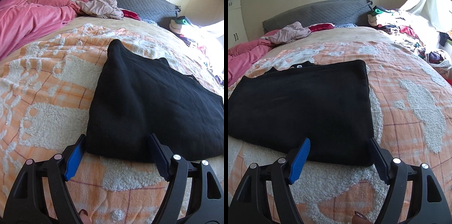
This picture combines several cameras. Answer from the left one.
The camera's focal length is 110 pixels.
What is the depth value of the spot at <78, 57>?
Roughly 19.9 cm.
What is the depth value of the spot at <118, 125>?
Roughly 11.2 cm.
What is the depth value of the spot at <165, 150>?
Roughly 8.0 cm.
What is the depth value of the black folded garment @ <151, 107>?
Roughly 13.4 cm.
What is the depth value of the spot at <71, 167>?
Roughly 7.1 cm.
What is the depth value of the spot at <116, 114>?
Roughly 11.8 cm.
